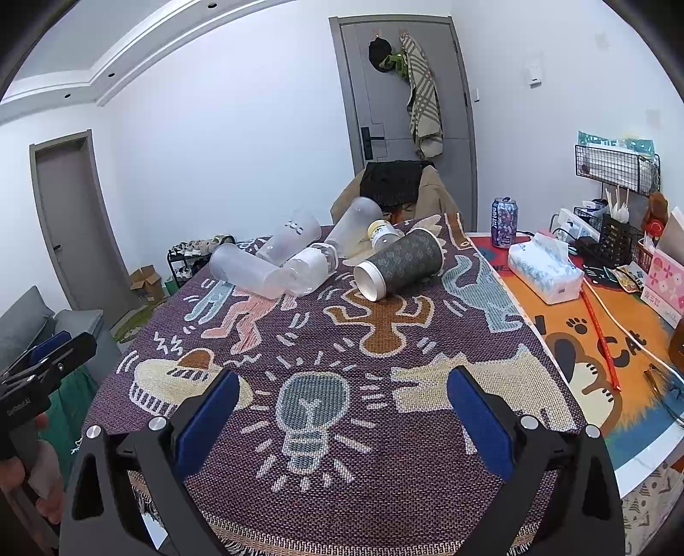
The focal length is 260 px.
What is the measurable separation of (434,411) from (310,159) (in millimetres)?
1811

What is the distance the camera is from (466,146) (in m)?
1.50

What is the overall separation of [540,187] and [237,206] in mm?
1996

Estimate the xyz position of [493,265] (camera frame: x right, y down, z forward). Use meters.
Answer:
(0.307, -0.055, 0.467)

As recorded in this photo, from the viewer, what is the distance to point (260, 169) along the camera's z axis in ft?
5.62

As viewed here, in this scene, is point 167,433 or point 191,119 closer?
point 167,433

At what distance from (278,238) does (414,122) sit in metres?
1.42

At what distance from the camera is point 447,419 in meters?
0.21

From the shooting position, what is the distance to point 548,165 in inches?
30.13

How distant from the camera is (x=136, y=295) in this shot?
7.268ft

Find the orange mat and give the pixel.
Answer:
[599, 342]

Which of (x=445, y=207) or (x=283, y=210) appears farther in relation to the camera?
(x=283, y=210)

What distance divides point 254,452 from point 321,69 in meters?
2.01

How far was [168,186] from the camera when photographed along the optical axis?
176.7cm

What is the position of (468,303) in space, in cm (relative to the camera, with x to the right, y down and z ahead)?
(19.2, 1.5, 36.7)

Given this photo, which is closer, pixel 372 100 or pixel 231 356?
pixel 231 356

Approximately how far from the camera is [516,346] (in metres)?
0.27

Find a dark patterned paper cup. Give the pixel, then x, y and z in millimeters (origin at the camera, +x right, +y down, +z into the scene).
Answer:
(402, 265), at (90, -41, 385)

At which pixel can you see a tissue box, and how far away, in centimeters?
(543,267), 33.4 centimeters

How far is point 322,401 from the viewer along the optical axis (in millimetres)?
258
